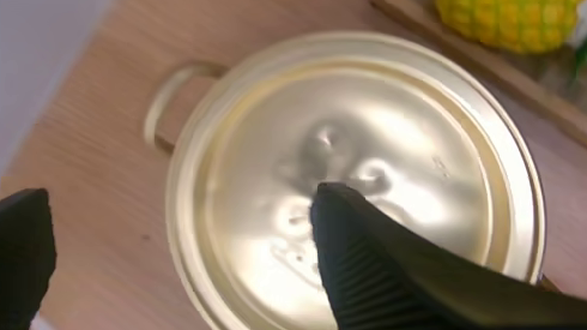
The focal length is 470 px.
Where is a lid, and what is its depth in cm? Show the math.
Pixel: (370, 112)
Edges: (186, 286), (500, 107)
Span in pixels = √((500 − 186)² + (286 − 107)²) = 361 px
True span ≈ 17.2 cm
Distance from the camera = focal length × true span ÷ span in pixels = 470 × 17.2 ÷ 361 = 22.4 cm
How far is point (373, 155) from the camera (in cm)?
21.9
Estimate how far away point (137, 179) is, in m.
0.32
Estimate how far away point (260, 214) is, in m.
0.23
